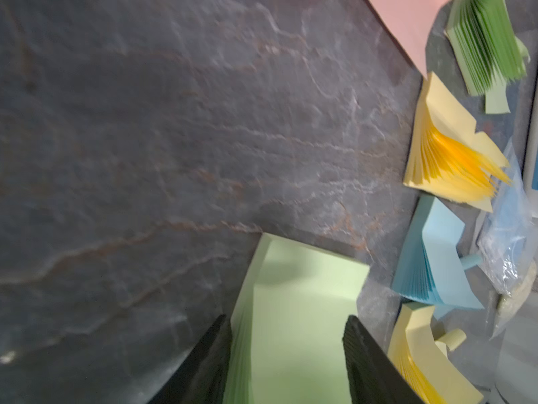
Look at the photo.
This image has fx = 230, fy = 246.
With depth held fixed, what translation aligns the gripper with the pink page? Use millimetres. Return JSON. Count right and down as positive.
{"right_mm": 77, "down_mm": -120}
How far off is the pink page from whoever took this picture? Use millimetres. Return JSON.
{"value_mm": 140}
